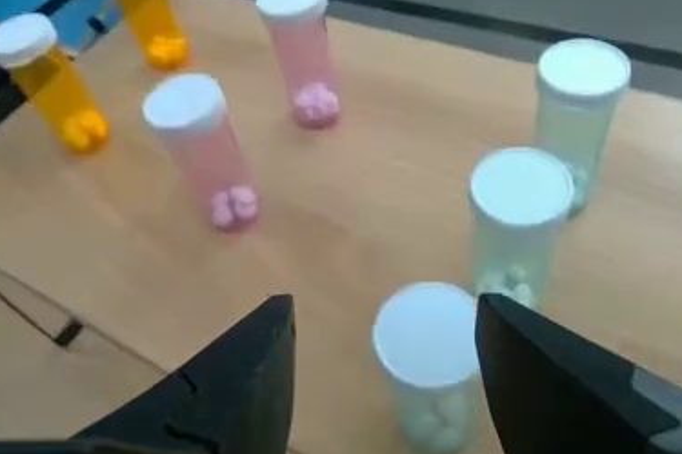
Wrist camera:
> Measuring horizontal pixel position from the image's left edge, is the pink bottle at (184, 108) farther from that edge than the white cap at (426, 318)?
Options: yes | no
no
> Would the NumPy slice img[:, :img.shape[1] // 2] include the pink bottle at (184, 108)?
Options: yes | no
yes
> Would the white cap at (426, 318) have a bigger row number than the pink bottle at (184, 108) in an image array where row 0 is the top?
Options: yes | no
yes
